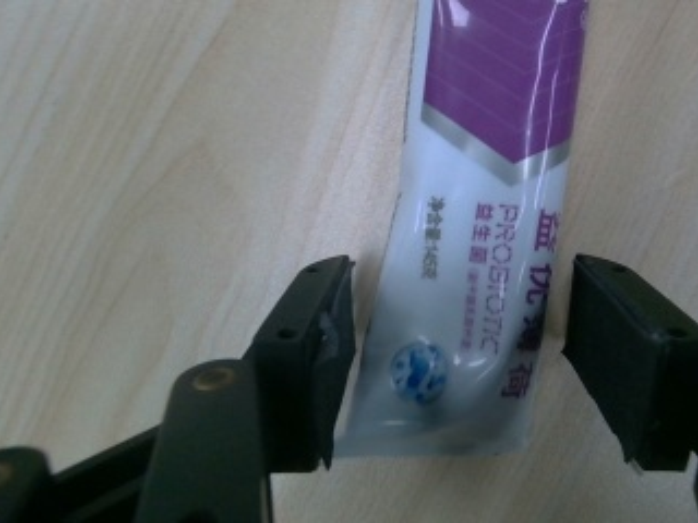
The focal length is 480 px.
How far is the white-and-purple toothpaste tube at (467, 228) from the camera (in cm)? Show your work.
Actual size ≈ 3.3 cm
Edge pixels: (396, 216), (555, 243)
Size in pixels = √((555 - 396)² + (243 - 216)²) = 161 px
Distance = focal length · actual size / size in pixels = 480 · 3.3 / 161 = 9.8 cm
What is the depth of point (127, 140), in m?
0.122
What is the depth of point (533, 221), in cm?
9.1
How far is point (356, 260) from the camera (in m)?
0.119
